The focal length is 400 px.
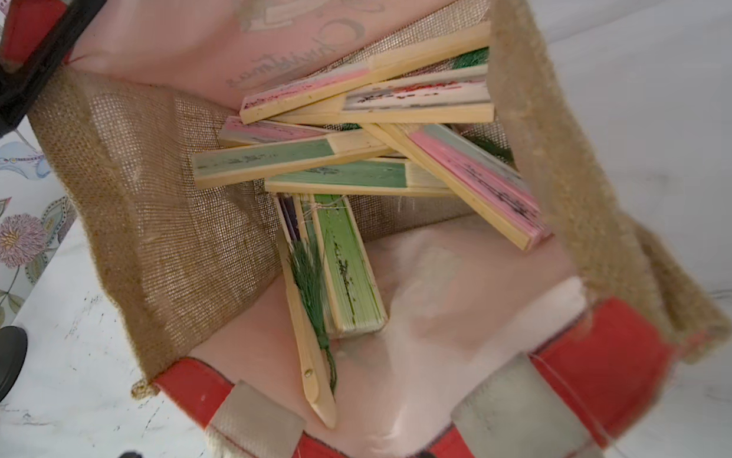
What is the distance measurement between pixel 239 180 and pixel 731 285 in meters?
0.30

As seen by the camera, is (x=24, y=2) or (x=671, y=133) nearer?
(x=24, y=2)

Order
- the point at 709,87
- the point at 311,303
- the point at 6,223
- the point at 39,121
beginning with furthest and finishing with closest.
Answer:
the point at 6,223, the point at 709,87, the point at 311,303, the point at 39,121

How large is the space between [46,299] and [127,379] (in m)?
0.26

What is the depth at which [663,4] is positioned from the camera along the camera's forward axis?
0.40 meters

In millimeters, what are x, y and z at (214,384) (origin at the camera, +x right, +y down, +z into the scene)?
(-78, 74, 188)

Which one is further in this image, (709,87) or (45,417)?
(45,417)

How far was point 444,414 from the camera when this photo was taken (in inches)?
6.69

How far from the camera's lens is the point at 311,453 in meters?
0.17

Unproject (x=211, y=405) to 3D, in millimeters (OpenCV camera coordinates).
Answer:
(-75, 80, 177)

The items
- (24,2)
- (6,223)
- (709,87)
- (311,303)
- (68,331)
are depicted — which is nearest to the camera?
(24,2)

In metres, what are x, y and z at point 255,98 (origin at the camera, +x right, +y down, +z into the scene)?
(-0.085, -0.091, 0.291)

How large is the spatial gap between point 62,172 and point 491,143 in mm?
244

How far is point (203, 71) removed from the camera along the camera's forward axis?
0.25 m

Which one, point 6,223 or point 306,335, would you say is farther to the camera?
point 6,223

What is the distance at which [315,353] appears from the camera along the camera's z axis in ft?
0.72

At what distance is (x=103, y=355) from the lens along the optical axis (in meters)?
0.41

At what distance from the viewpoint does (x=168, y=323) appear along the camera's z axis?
0.21 meters

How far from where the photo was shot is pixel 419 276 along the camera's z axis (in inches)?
9.99

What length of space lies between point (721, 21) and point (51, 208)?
0.85 meters

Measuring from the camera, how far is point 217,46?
9.41 inches

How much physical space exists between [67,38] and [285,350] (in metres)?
0.19

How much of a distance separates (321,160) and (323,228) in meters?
0.04
